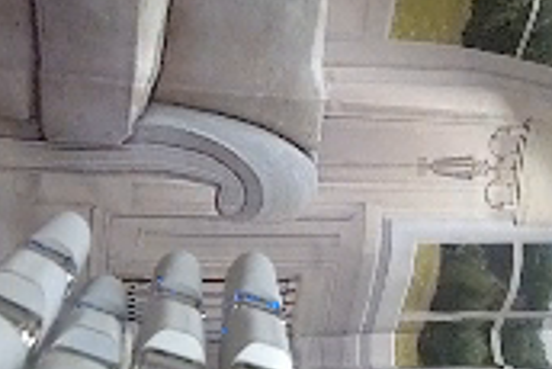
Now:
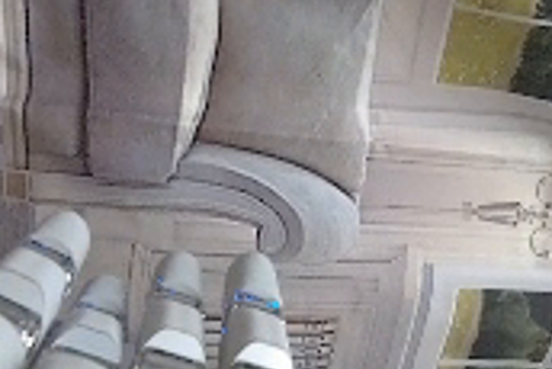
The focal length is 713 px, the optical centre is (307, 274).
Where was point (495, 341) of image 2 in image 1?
[454, 294]
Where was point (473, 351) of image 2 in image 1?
[433, 305]
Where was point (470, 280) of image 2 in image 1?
[427, 235]
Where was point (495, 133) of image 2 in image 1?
[448, 87]
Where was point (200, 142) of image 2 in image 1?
[156, 104]
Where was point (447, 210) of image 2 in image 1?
[403, 165]
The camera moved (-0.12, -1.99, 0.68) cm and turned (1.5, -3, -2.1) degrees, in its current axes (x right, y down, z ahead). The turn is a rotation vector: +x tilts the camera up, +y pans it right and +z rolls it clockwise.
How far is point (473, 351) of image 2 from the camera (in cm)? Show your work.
In image 1: (433, 305)
Lens distortion: small, but non-square pixels can throw off triangulation
Estimated depth ≈ 77.8 cm
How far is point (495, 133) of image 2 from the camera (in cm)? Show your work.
In image 1: (448, 87)
Lens distortion: small, but non-square pixels can throw off triangulation
Estimated depth ≈ 72.4 cm
